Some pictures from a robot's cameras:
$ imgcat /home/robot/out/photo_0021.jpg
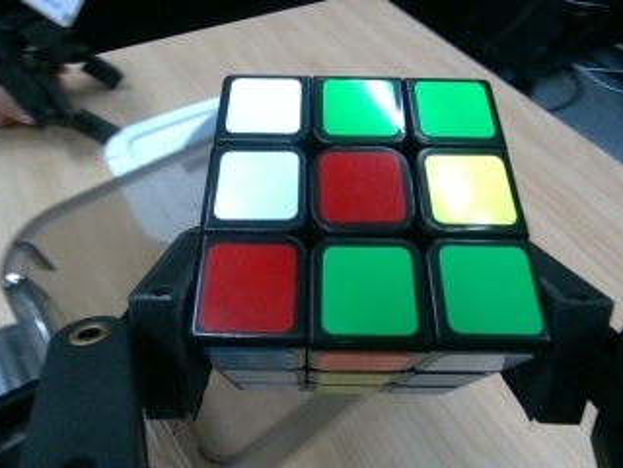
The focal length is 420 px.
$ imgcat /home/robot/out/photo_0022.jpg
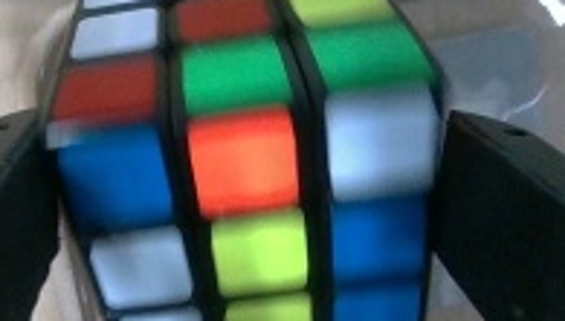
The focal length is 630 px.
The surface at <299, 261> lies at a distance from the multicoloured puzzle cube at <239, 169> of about 1.9cm.
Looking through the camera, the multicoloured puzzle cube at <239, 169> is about 8.8cm away.
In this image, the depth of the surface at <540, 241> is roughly 8.1cm.
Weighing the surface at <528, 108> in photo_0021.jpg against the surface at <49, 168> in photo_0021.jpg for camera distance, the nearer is the surface at <49, 168> in photo_0021.jpg.
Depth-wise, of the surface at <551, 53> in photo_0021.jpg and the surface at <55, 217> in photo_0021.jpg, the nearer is the surface at <55, 217> in photo_0021.jpg.
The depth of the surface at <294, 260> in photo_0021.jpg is 7.4cm.
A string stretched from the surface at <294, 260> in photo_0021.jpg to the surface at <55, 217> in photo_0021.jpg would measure 17.9cm.
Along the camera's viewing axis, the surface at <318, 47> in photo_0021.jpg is 56.2cm out.
